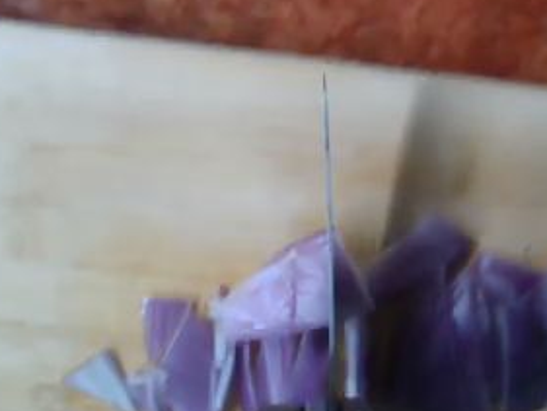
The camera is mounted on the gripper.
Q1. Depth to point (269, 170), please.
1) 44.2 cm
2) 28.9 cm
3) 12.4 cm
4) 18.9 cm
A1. 2)

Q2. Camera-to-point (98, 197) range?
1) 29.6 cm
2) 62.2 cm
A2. 1)

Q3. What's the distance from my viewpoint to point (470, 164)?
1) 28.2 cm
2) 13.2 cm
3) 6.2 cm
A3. 1)

